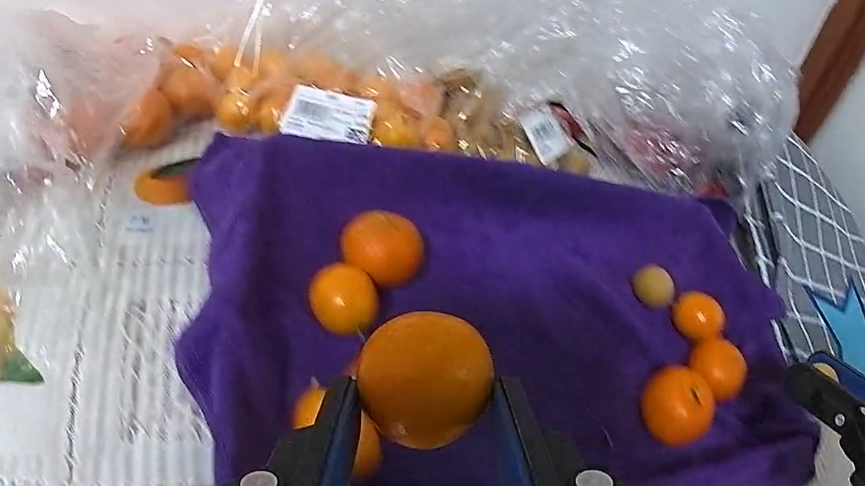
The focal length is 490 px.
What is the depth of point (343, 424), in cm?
9.8
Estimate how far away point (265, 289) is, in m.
0.217
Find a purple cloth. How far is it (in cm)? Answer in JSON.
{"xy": [513, 223], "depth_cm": 31.3}
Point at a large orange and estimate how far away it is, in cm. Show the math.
Position in the image: (426, 378)
Edges: (411, 313), (441, 447)
Size in pixels = √((441 − 411)² + (447 − 313)²) = 137 px
Actual size ≈ 3.4 cm
Distance from the camera = focal length × actual size ÷ size in pixels = 490 × 3.4 ÷ 137 = 12.2 cm
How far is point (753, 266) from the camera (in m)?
0.352
